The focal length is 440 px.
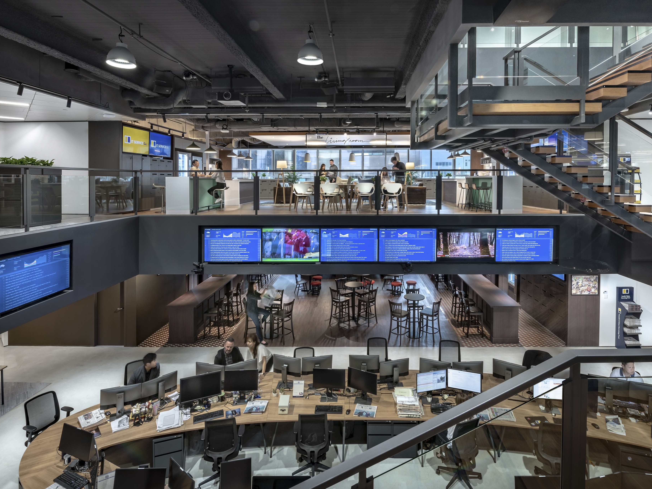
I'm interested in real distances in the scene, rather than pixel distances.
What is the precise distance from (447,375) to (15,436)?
6.39m

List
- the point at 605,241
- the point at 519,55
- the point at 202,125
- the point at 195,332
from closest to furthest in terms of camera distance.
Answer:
1. the point at 519,55
2. the point at 605,241
3. the point at 195,332
4. the point at 202,125

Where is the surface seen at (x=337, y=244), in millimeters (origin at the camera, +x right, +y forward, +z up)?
(228, 8692, 6)

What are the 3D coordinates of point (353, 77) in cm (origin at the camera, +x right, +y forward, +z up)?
(59, 923, 352)

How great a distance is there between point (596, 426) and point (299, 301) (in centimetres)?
1369

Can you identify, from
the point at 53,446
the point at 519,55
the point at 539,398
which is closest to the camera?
the point at 539,398

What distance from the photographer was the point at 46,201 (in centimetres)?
642

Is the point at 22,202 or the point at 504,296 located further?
the point at 504,296

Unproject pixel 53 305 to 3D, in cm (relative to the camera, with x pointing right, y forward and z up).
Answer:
(-393, 648, -89)

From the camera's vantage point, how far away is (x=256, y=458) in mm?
6015

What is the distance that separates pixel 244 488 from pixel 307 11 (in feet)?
19.3

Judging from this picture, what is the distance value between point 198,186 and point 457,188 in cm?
550

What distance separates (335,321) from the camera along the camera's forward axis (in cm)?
1276

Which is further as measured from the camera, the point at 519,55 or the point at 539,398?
the point at 519,55

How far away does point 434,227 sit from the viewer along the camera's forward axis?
8611mm

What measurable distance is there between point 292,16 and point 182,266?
509 centimetres

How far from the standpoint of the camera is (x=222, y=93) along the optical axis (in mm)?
9430

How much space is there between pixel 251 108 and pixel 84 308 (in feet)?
20.1

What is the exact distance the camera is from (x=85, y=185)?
732 centimetres

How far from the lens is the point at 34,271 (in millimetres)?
6042

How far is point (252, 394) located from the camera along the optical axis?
632 centimetres

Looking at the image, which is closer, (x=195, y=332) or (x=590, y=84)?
(x=590, y=84)

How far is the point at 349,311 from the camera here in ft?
43.2
